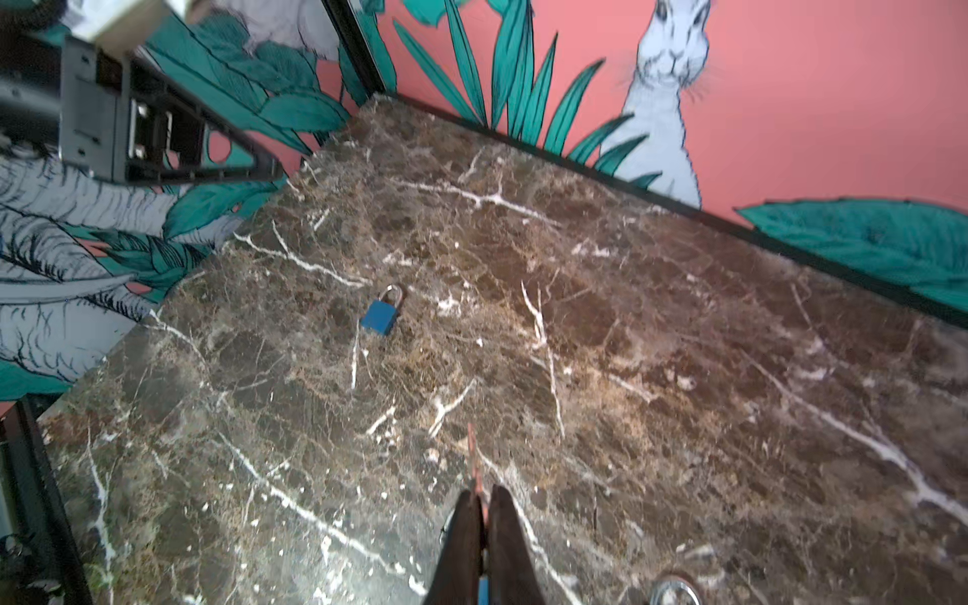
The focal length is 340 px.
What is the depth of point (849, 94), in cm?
27.1
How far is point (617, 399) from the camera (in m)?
0.332
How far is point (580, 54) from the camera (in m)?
0.382
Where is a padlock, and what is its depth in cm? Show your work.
Location: (381, 313)
Edge pixels: (373, 330), (396, 284)
Apparent size = √((396 - 373)² + (330 - 284)²) = 51 px
Real size ≈ 6.4 cm
Distance from the camera = focal length × real size / apparent size = 340 × 6.4 / 51 = 42.7 cm
